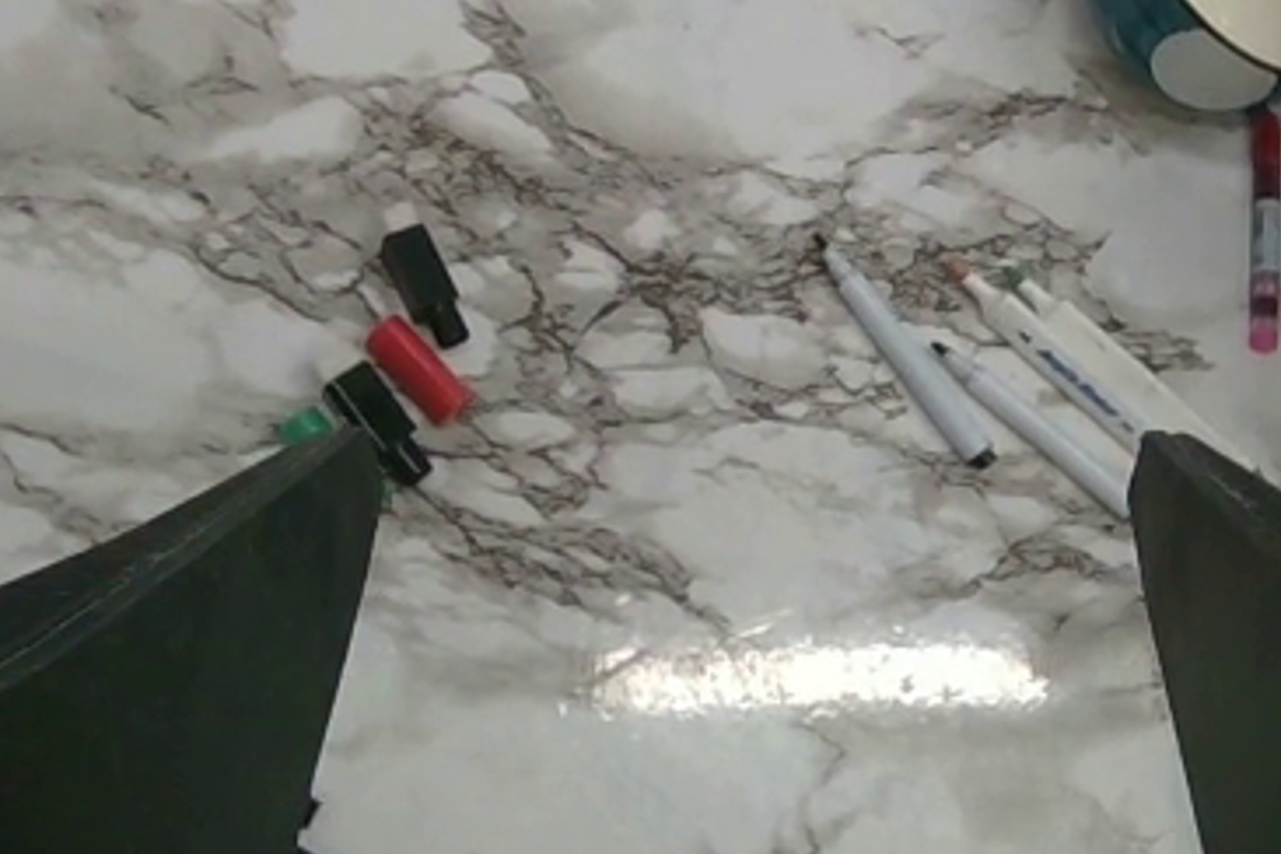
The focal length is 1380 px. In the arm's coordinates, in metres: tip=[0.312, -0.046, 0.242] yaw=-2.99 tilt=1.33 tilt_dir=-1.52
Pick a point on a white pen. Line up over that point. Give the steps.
White pen: pixel (922, 376)
Going straight down, the gripper lands at: (435, 720)
Offset right in the picture ~ 0.134 m
Offset up in the picture ~ 0.108 m
Picture right, in the arm's axes = (cos(yaw), sin(yaw)) = (cos(-2.99), sin(-2.99)) = (-0.989, -0.151)
Picture up, in the arm's axes = (-sin(yaw), cos(yaw)) = (0.151, -0.989)
Move = offset right * picture right + offset up * picture up = 0.134 * (-0.989, -0.151) + 0.108 * (0.151, -0.989) = (-0.116, -0.127) m
Target = tip + move = (0.312, -0.046) + (-0.116, -0.127) = (0.196, -0.173) m
Length of the move = sqrt((-0.116)**2 + (-0.127)**2) = 0.172 m
Lined up to begin with (within 0.02 m)? 0.172 >= 0.02, so no
